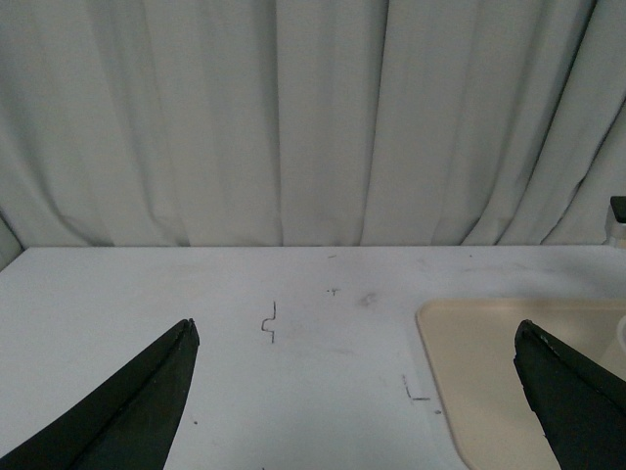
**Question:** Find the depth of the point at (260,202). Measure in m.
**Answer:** 0.554 m

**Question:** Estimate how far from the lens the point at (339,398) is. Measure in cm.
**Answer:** 37.5 cm

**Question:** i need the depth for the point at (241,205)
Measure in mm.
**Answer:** 557 mm

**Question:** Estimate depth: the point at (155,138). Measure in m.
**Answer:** 0.499 m

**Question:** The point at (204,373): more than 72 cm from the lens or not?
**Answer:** no

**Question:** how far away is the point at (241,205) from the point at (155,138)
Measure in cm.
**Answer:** 14.1 cm

